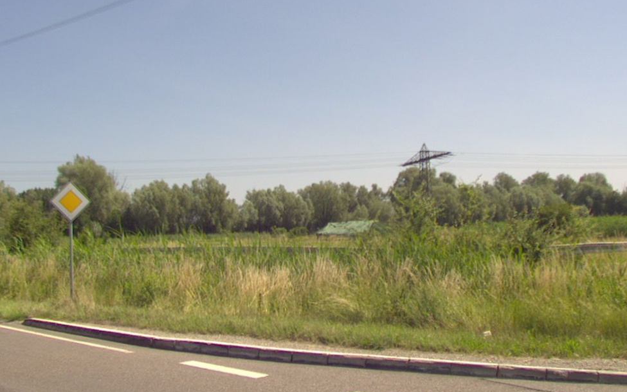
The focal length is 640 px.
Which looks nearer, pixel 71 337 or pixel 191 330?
pixel 191 330

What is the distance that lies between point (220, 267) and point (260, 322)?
17.7 ft

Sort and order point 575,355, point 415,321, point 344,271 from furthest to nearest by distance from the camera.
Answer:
point 344,271, point 415,321, point 575,355

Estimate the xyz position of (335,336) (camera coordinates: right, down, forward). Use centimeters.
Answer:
(30, 187, 872)

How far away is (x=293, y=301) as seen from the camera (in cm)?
1145

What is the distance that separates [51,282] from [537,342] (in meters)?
13.9

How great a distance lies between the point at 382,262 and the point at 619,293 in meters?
4.42

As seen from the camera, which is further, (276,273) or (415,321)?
(276,273)

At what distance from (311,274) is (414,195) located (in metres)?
7.26

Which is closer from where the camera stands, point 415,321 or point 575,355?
point 575,355

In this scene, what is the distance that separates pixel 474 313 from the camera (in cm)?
923

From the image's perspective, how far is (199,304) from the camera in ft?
39.8

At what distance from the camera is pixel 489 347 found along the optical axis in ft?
26.2

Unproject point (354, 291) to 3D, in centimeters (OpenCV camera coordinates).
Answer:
(73, 165, 1137)

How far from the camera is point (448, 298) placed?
9660 millimetres

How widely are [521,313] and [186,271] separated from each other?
7.16 metres

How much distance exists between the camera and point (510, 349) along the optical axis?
7.93m

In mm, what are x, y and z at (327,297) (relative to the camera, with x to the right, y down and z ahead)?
(229, 1651, 10688)

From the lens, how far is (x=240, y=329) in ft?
31.2

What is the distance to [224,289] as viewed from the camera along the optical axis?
540 inches

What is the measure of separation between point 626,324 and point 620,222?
7286cm

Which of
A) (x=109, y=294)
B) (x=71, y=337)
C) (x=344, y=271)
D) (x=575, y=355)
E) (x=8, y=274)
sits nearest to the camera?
(x=575, y=355)

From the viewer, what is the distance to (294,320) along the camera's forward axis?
1090cm
